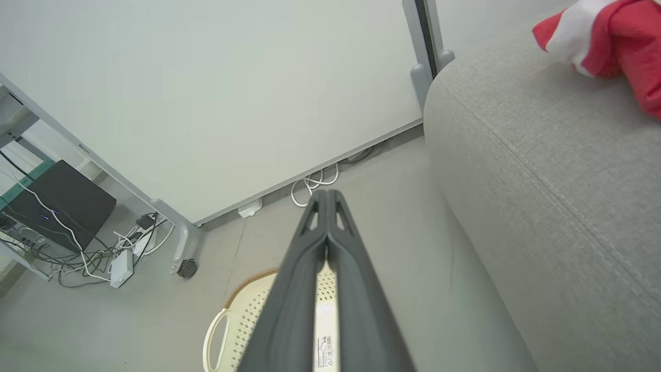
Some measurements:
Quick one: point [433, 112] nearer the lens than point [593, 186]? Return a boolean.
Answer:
False
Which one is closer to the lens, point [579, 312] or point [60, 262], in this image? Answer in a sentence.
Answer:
Point [579, 312] and point [60, 262] differ in depth, and the closer of them is point [579, 312].
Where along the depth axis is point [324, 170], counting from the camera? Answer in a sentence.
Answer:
Measured from the camera, point [324, 170] is 959 millimetres away.
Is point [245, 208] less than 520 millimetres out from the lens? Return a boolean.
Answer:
False
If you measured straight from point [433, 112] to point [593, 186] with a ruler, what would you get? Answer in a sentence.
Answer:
distance from point [433, 112] to point [593, 186] is roughly 257 millimetres
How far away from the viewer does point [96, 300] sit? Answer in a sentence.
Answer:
From the viewpoint of this photo, point [96, 300] is 1066 millimetres away.
